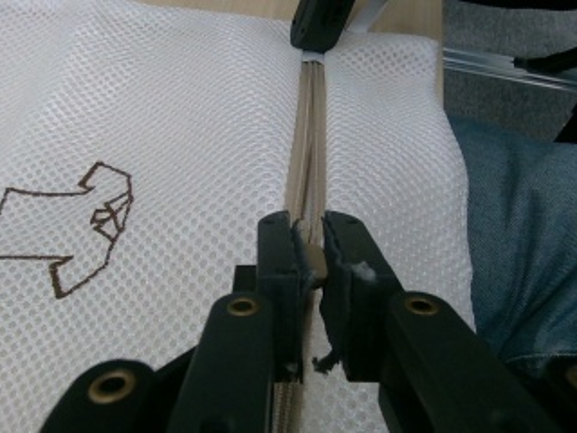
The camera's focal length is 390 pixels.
Operator: What is the depth value of point (202, 76)? Give it in millimeters. No need to be exact. Leave out the unit.
Robot: 215
Operator: Which lies at the greater depth: point (503, 237) or point (305, 165)?
Robot: point (503, 237)
Operator: Estimate depth: point (329, 100). Give it in millimeters. No need to be exact. Leave out the unit.
Robot: 206
Operator: What's the camera depth reading for point (204, 82)? Give it in millimeters. No need to be exact. Leave out the unit.
Robot: 214
Operator: distance camera point (13, 260)
Give it in millimeters. No need to be exact. Leave out the unit.
Robot: 161
Operator: What's the depth of point (18, 35) in this frame? Give it in millimeters. No need to be exact. Leave out the unit.
Robot: 221
